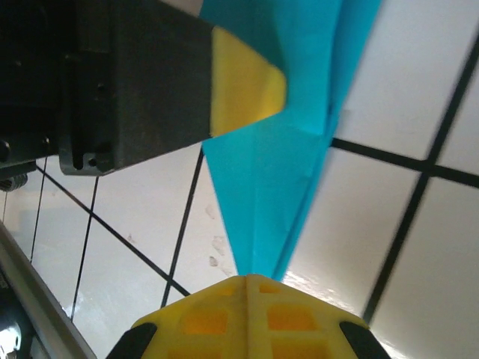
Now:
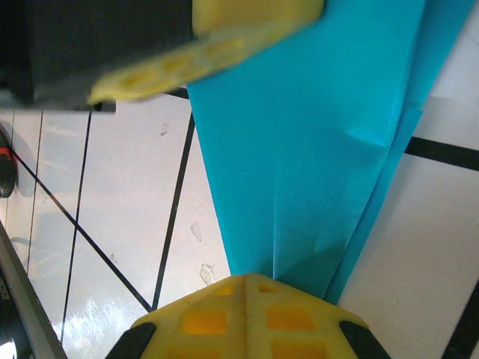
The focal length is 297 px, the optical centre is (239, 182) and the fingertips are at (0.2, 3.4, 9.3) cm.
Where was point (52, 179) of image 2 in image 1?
[65, 174]
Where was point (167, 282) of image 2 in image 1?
[183, 254]
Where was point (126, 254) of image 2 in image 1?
[144, 235]
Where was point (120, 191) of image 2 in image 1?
[138, 183]
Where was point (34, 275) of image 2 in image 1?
[40, 261]
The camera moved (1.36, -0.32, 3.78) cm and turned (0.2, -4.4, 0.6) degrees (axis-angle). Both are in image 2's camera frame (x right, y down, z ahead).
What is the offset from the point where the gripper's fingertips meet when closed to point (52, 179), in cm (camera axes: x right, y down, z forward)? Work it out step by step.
In image 1: (65, 174)
Lens distortion: small
Without the rotation = (65, 174) rotated by (-0.2, 4.4, -0.6) degrees = (94, 177)
Parallax in x = 94 - 52 = 42 px
Pixels from centre = 94 - 239 = -145 px
Depth = (focal length · move right - pixels from centre · move ahead) / parallax = (297 · 1.36 - (-145) · 3.78) / 42 = (403.92 - (-548.1)) / 42 = 952.02 / 42 = 22.7 cm
Right of the camera = (x - centre x) · depth / focal length = (52 - 239) · 22.7 / 297 = -14.3 cm
Down from the camera = (y - centre y) · depth / focal length = (179 - 182) · 22.7 / 297 = -0.2 cm
Offset = (right, down, depth) - fingertips = (-14.3, -0.2, 22.7) - (0.2, 3.4, 9.3) = (-14.5, -3.6, 13.4) cm
Would closing now pinch that exact spot? no
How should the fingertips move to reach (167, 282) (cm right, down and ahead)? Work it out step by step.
In image 1: (183, 254)
Lens distortion: small
Without the rotation = (183, 254) rotated by (-0.2, 4.4, -0.6) degrees = (207, 255)
Parallax in x = 207 - 167 = 40 px
Pixels from centre = 207 - 239 = -32 px
Depth = (focal length · move right - pixels from centre · move ahead) / parallax = (297 · 1.36 - (-32) · 3.78) / 40 = (403.92 - (-120.96)) / 40 = 524.88 / 40 = 13.1 cm
Right of the camera = (x - centre x) · depth / focal length = (167 - 239) · 13.1 / 297 = -3.2 cm
Down from the camera = (y - centre y) · depth / focal length = (282 - 182) · 13.1 / 297 = 4.4 cm
Offset = (right, down, depth) - fingertips = (-3.2, 4.4, 13.1) - (0.2, 3.4, 9.3) = (-3.4, 1.0, 3.8) cm
Would closing now pinch that exact spot? no
